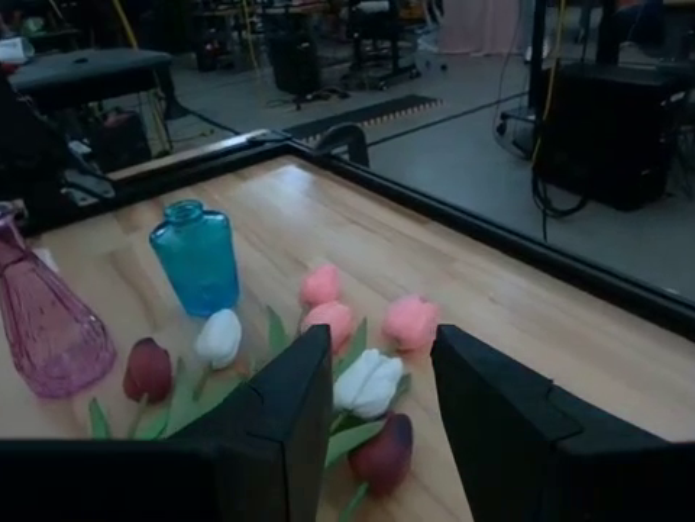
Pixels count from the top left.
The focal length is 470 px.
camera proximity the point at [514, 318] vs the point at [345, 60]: the point at [514, 318]
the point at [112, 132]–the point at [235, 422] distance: 3139 millimetres
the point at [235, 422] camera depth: 61 millimetres
